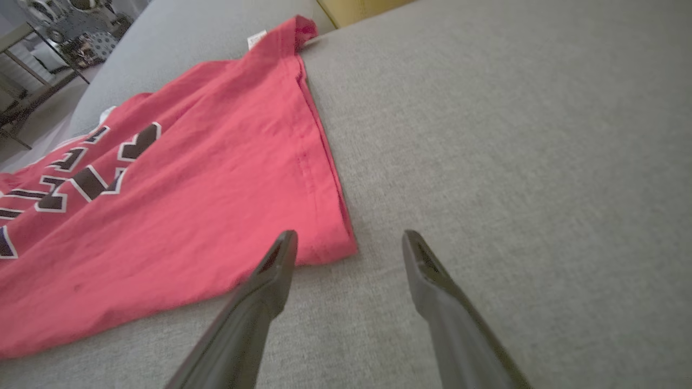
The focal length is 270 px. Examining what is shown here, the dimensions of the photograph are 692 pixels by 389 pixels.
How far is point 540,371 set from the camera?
103 mm

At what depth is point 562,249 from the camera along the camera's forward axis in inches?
4.81

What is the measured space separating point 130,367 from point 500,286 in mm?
191

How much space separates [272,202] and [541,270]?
147 millimetres

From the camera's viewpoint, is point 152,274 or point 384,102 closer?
point 152,274

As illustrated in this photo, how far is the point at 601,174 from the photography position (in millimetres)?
136

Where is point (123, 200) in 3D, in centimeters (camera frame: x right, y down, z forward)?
(-16.6, -1.2, 19.5)

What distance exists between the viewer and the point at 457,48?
0.230 metres

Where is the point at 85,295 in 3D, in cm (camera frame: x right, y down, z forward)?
(-16.2, 4.9, 15.9)

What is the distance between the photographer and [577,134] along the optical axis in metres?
0.153

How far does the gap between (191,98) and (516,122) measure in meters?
0.284

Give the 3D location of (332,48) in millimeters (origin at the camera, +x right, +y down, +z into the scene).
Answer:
(-16, -182, 287)

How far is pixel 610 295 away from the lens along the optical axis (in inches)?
4.30

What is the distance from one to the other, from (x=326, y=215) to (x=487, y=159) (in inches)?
3.94

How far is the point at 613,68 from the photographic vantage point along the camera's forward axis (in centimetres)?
17.6

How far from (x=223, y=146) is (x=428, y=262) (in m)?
0.179

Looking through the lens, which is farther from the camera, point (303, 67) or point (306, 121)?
point (303, 67)

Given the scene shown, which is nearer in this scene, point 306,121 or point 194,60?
point 306,121

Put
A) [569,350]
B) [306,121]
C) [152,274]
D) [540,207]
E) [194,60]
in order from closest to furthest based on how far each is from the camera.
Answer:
[569,350]
[540,207]
[152,274]
[306,121]
[194,60]

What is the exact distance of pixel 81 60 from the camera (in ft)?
6.891

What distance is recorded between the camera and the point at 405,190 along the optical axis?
157 millimetres

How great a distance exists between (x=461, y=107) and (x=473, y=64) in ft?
0.187

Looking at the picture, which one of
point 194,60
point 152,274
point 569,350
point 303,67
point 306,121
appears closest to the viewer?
point 569,350
